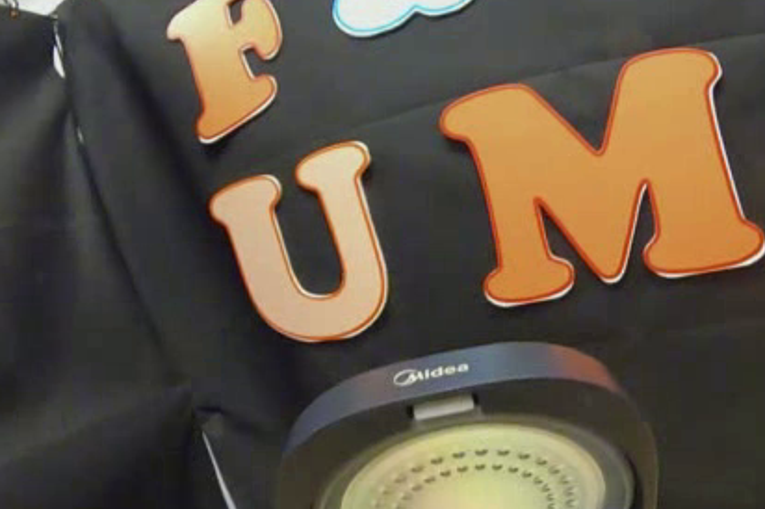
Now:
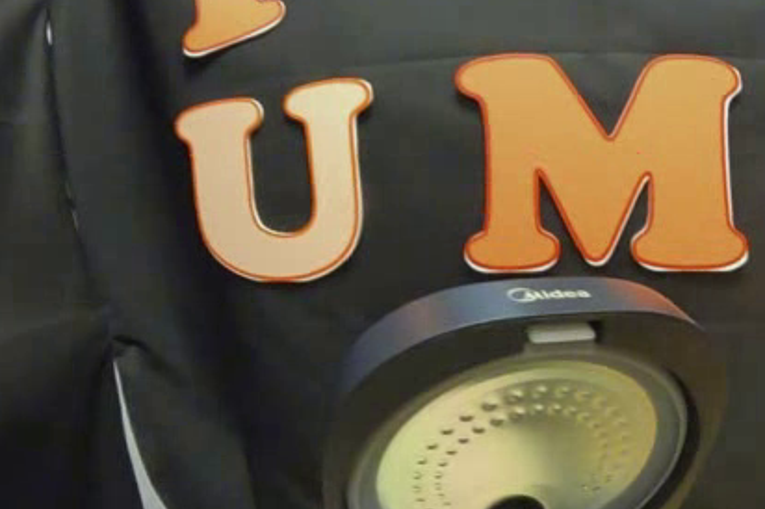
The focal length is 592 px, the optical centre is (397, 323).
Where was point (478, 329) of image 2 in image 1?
[365, 414]
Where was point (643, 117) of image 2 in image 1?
[628, 125]
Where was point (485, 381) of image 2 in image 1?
[399, 451]
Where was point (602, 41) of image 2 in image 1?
[571, 55]
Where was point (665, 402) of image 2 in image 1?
[591, 447]
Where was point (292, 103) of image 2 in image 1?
[302, 173]
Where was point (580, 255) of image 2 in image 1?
[594, 275]
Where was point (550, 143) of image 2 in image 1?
[542, 170]
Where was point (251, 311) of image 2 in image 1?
[313, 369]
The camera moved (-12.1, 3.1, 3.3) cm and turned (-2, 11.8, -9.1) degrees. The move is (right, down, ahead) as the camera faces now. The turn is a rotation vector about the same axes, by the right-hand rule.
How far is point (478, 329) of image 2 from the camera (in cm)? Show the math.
In image 1: (365, 414)
Lens distortion: too large to triangulate
Depth by eye ~ 25.6 cm
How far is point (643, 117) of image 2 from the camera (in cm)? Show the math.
In image 1: (628, 125)
Lens distortion: too large to triangulate
Depth by eye ~ 65.4 cm
